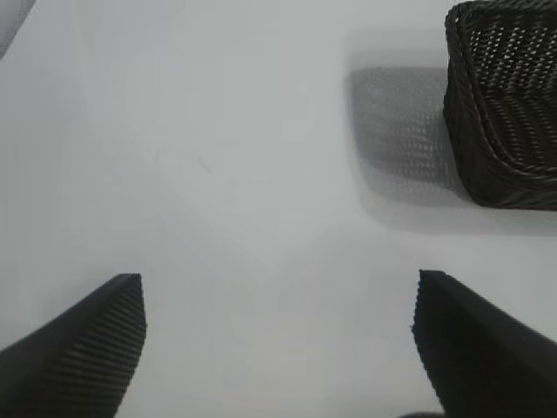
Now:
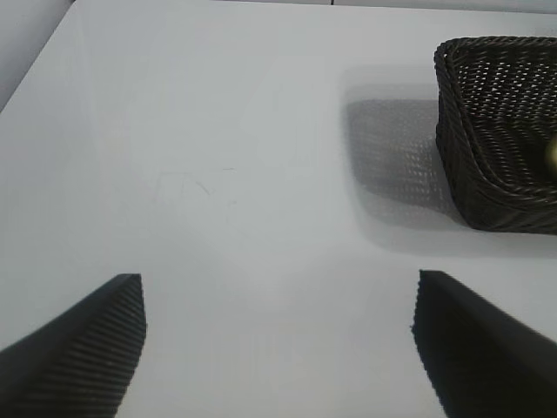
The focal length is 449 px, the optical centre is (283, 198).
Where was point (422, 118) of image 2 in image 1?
[429, 87]
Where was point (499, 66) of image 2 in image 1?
[514, 32]
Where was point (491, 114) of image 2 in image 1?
[501, 83]
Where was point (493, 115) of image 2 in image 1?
[504, 84]
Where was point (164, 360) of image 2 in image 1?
[163, 342]
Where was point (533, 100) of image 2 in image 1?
[547, 69]
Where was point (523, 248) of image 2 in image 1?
[530, 226]
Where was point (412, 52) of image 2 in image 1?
[420, 15]
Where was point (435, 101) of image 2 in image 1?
[444, 69]
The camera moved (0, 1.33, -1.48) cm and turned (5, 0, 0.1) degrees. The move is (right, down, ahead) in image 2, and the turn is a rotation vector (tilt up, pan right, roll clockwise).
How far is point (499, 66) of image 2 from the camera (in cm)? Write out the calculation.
Same point in image 1: (514, 32)
Lens distortion: small
Without the rotation = (514, 32) rotated by (-5, 0, -0.1) degrees = (507, 75)
Parallax in y = 75 - 66 = 9 px, too small to triangulate
Depth by eye ≈ 46.0 cm
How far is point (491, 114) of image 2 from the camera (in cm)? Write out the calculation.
Same point in image 1: (501, 83)
Lens distortion: small
Without the rotation = (501, 83) rotated by (-5, 0, -0.1) degrees = (497, 124)
Parallax in y = 124 - 114 = 10 px
Pixels from centre = 124 - 198 = -74 px
Depth = (focal length * move down - pixels from centre * move ahead) / parallax = (449 * 1.33 - (-74) * (-1.48)) / 10 = (597.17 - 109.52) / 10 = 487.65 / 10 = 48.8 cm
